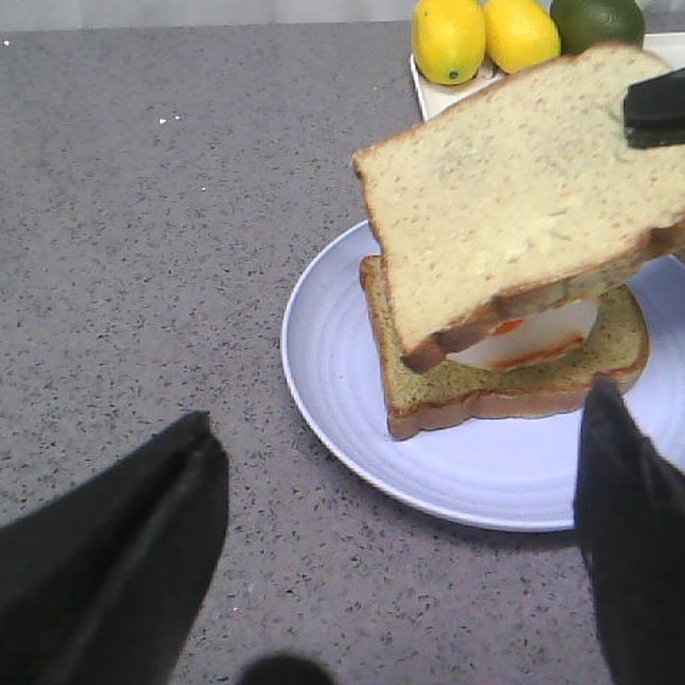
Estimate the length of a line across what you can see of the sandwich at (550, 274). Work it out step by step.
True size ~ 16.0 cm
Edges: (513, 74), (575, 407)
Size in pixels = sqrt((575 - 513)**2 + (407 - 74)**2) = 339 px
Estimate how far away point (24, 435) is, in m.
0.340
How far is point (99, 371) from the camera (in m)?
0.369
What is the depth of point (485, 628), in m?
0.278
